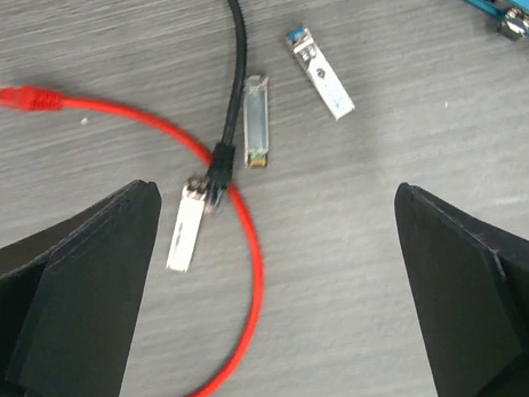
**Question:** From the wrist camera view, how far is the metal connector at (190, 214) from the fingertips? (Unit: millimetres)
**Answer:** 132 millimeters

